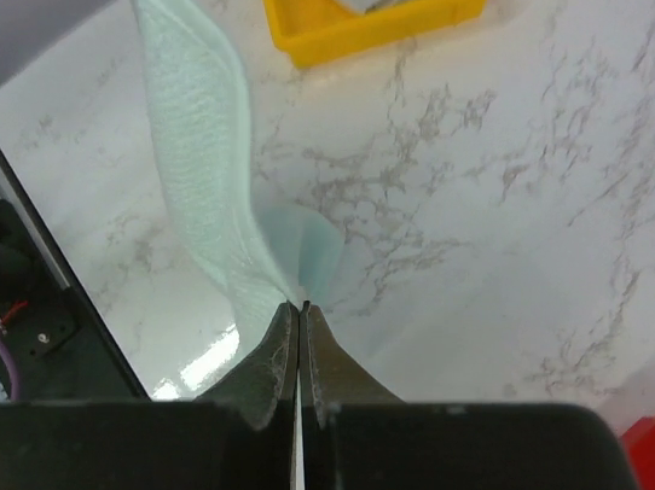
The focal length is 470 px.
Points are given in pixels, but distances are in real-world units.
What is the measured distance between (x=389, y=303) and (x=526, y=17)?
35.6cm

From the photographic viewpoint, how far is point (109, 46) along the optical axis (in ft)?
1.947

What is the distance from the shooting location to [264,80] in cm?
55.1

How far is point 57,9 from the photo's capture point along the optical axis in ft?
2.082

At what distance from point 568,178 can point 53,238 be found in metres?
0.562

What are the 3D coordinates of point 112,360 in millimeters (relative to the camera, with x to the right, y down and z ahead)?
(-224, 121, 481)

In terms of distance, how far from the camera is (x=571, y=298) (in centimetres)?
44.9

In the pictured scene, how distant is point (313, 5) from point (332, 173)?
8.48 inches

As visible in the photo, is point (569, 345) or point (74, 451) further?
point (569, 345)

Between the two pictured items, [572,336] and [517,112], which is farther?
[517,112]

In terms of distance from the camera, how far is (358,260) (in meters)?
0.481

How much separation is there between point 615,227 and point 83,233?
0.558 meters

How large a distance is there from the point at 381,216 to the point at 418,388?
172 millimetres

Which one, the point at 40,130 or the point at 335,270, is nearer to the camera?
the point at 335,270

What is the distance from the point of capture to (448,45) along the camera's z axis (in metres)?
0.535

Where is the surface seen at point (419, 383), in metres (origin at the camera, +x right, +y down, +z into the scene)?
(0.086, 0.129, 0.444)

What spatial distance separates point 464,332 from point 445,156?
0.599 ft

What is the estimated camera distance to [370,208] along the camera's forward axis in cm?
49.5

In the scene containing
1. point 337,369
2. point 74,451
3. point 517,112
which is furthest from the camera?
point 517,112

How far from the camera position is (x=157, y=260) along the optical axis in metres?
0.507

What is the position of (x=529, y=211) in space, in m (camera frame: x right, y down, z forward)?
(0.200, -0.033, 0.475)

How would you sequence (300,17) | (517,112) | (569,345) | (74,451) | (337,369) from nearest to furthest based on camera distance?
(74,451) → (337,369) → (569,345) → (517,112) → (300,17)

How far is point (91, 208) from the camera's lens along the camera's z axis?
1.754ft
